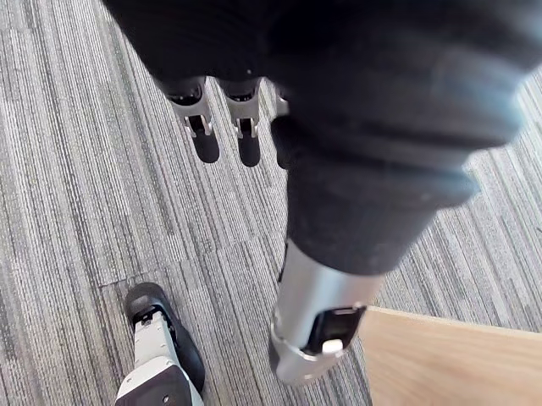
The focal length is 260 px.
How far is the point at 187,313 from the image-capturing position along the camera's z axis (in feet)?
1.422

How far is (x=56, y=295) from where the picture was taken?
0.386 m

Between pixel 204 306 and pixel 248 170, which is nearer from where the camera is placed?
pixel 204 306

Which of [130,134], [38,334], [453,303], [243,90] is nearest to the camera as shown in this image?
[243,90]

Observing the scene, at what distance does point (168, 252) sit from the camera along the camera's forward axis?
0.445 m

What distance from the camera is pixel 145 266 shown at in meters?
0.430

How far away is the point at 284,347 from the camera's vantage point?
0.221 feet

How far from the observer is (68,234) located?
40.7cm

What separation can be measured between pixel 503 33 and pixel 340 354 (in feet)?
0.224

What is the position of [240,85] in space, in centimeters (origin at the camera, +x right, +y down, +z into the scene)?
(-1.7, -5.3, 11.0)

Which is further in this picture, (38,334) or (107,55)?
(107,55)

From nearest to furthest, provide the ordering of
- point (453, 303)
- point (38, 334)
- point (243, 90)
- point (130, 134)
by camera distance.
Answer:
point (243, 90) < point (38, 334) < point (130, 134) < point (453, 303)

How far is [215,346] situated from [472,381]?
0.354m

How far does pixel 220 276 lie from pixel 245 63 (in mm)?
438

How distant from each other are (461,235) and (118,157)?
824 mm

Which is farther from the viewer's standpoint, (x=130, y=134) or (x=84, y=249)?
(x=130, y=134)

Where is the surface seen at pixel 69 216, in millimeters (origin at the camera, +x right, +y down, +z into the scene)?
(-337, 9, 413)

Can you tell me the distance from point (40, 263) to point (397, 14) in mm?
528

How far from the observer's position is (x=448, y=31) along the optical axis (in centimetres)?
3.5

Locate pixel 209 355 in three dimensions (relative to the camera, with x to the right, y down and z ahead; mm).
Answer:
(-116, 240, 428)

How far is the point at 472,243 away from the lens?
70.5 centimetres

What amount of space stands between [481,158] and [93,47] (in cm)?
102.9

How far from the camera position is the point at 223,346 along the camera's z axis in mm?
438
